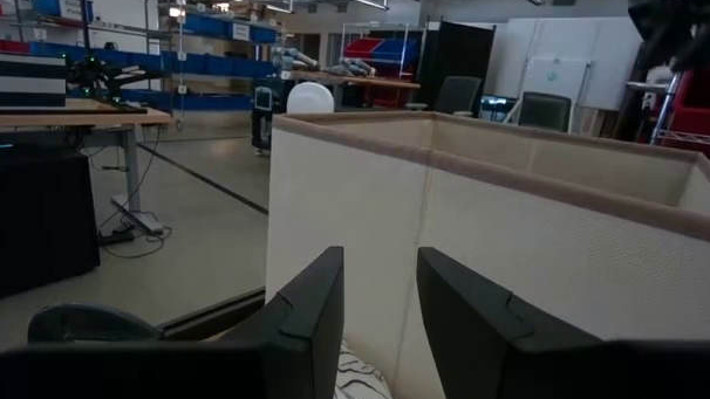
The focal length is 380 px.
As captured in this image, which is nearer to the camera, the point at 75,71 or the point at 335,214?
the point at 335,214

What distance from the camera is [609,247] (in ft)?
0.526

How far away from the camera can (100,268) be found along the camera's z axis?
175.9 cm

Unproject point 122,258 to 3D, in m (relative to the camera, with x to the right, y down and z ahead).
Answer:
(-1.168, 0.294, 1.872)

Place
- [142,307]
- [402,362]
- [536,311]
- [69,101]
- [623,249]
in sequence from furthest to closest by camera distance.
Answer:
[69,101] > [142,307] > [402,362] > [623,249] > [536,311]

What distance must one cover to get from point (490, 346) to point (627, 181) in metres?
0.401

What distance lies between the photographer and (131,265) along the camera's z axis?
182.4 cm

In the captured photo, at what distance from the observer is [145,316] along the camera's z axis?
1.481 metres

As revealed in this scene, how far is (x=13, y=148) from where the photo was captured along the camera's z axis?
1631mm

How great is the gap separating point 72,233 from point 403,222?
188.1 cm

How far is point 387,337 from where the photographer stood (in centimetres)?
25.2

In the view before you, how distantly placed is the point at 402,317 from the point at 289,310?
7.34 inches

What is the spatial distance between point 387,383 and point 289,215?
141 millimetres

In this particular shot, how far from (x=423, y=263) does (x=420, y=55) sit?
15.196ft

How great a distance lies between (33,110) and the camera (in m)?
1.599

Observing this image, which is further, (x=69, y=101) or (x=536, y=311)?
(x=69, y=101)

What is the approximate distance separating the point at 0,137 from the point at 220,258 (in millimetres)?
1093

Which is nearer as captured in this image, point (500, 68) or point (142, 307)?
point (142, 307)

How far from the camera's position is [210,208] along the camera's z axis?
2.599 meters

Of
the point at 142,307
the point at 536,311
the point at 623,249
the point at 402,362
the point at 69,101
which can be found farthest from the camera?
the point at 69,101

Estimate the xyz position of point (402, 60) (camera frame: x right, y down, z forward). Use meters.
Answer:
(0.527, -1.561, 4.253)

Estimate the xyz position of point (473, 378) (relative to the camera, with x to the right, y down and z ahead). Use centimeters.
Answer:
(2.3, 3.4, 7.3)

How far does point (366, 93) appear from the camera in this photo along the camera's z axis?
416.3 cm
